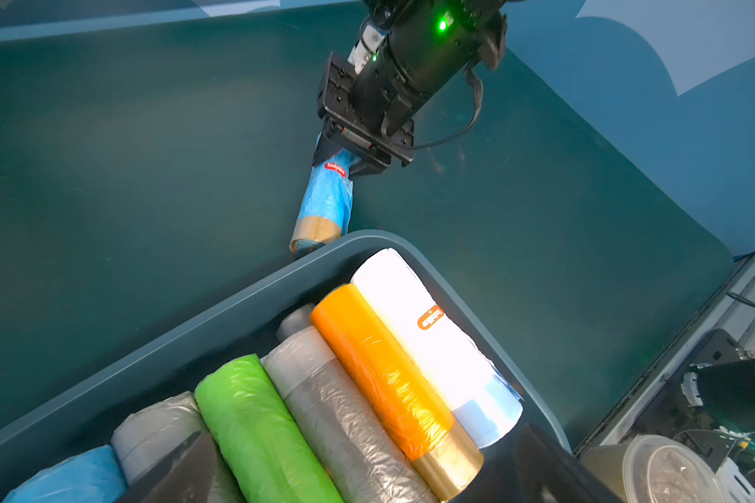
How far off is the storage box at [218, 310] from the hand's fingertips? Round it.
about 15 cm

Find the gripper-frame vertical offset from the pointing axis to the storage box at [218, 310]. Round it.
3 cm down

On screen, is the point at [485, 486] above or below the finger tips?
below

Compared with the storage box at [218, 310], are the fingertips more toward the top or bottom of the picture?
bottom

